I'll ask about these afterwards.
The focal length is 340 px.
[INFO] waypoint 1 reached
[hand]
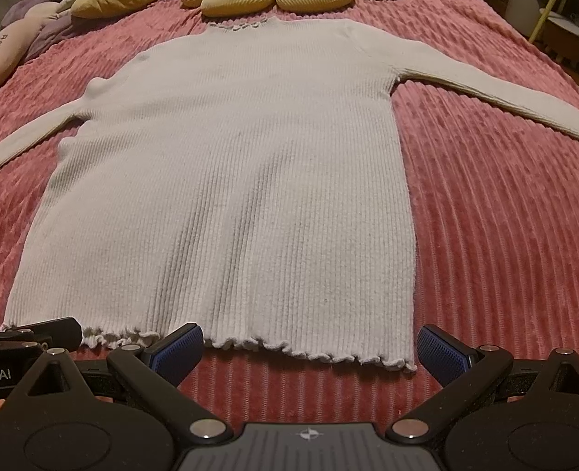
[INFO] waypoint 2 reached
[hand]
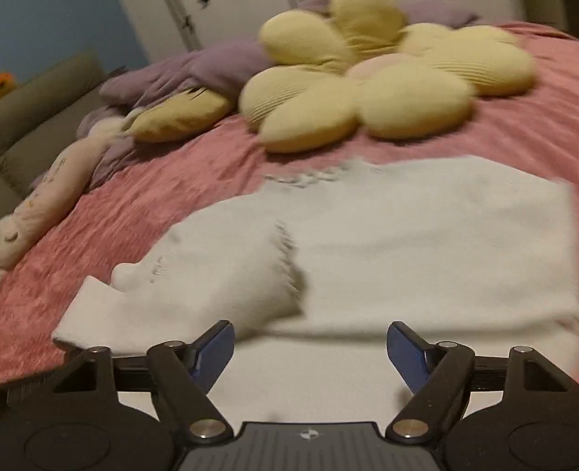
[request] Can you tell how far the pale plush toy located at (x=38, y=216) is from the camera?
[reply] Roughly 0.72 m.
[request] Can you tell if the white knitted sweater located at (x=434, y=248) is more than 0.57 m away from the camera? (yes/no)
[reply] no
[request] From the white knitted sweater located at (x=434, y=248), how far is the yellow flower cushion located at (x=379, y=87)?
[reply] My estimate is 0.28 m.
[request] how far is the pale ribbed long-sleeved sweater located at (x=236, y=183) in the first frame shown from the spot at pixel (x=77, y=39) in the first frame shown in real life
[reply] The distance is about 0.89 m.
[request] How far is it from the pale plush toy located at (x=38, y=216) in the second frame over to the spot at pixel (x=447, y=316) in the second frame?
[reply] Best guess: 0.93 m.
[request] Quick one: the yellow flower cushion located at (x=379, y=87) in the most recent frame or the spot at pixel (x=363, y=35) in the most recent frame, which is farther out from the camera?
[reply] The spot at pixel (x=363, y=35) in the most recent frame, by depth.
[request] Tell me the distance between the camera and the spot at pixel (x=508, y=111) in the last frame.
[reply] The spot at pixel (x=508, y=111) in the last frame sits about 0.34 m away.
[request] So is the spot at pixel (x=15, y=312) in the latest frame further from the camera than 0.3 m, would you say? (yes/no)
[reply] yes
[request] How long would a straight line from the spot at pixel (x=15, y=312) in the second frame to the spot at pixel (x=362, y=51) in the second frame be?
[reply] About 0.85 m, straight-line.
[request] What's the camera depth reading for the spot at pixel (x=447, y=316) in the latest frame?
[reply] It's 0.19 m away.
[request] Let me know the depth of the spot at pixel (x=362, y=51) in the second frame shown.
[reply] Roughly 0.60 m.
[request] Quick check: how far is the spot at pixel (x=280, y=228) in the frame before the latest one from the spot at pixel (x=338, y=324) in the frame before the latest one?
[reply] It comes to 0.09 m.
